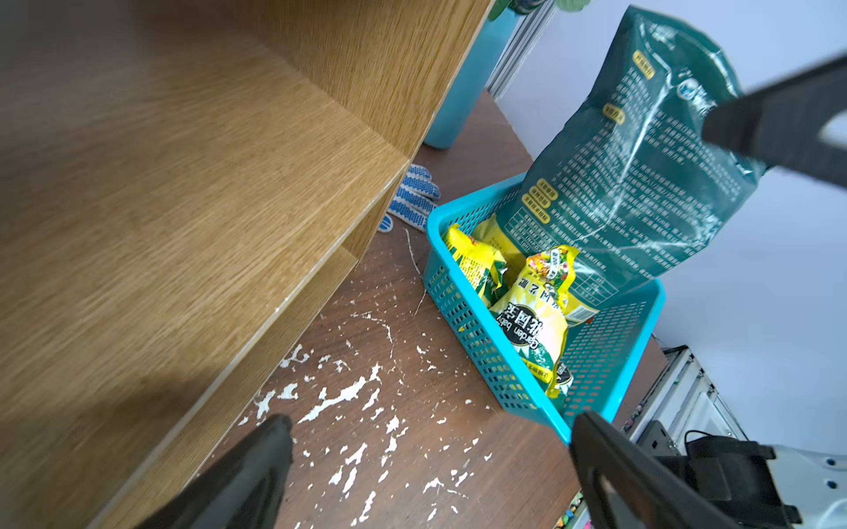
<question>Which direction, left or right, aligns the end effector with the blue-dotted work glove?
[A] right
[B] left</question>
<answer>B</answer>
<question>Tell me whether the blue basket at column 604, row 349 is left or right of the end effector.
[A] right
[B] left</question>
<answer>A</answer>
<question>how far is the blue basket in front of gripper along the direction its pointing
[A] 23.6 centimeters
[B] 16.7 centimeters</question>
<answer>A</answer>
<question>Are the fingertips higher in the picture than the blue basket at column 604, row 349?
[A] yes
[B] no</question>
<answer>B</answer>
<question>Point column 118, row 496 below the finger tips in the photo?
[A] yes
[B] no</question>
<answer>A</answer>
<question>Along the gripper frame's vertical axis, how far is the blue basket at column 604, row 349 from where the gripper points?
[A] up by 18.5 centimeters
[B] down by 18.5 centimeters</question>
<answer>B</answer>
